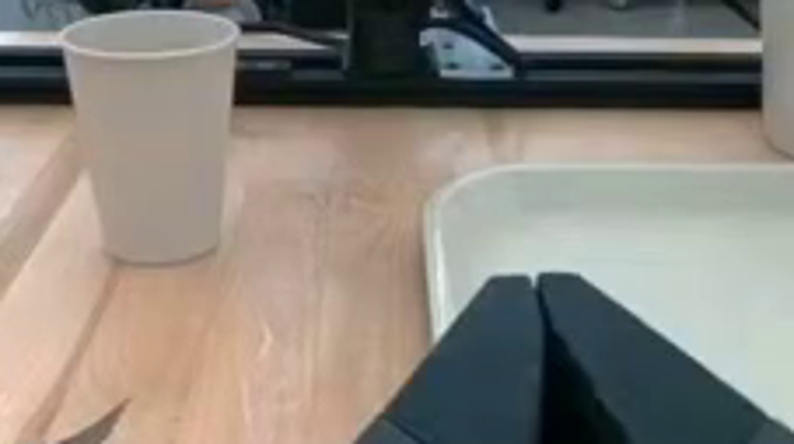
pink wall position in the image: Not in this picture.
